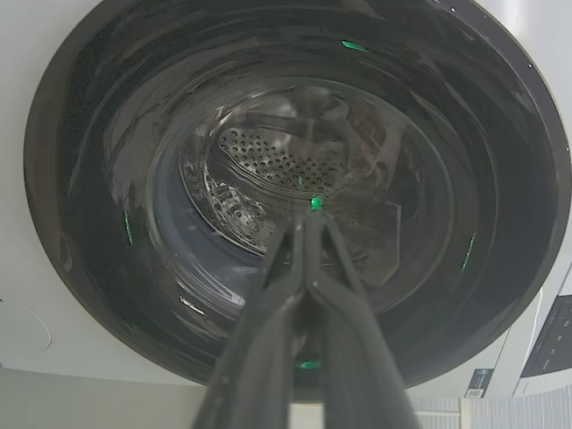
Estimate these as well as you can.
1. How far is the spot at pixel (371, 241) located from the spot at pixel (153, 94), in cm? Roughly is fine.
~27 cm.
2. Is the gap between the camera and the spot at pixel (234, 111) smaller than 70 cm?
Yes.
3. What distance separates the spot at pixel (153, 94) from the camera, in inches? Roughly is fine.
~14 in.
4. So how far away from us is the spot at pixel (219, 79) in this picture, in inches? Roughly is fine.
~14 in.
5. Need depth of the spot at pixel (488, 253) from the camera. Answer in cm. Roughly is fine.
~41 cm.
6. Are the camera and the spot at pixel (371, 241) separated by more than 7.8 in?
Yes.
